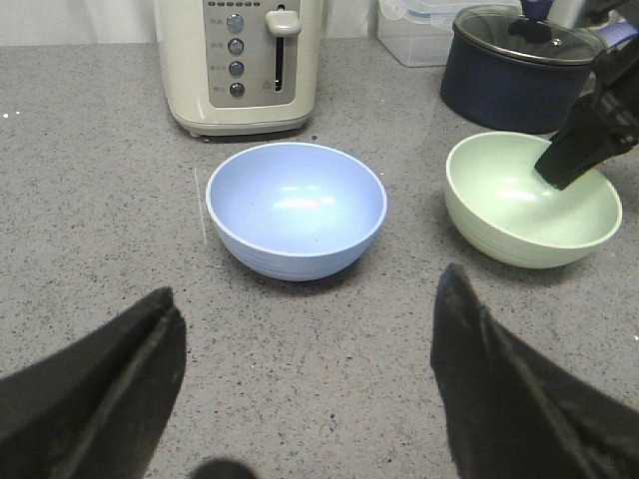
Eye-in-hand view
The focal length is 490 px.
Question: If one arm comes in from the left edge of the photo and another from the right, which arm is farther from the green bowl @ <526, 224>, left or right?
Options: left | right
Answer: left

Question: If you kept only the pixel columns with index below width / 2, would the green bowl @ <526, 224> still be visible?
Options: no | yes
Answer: no

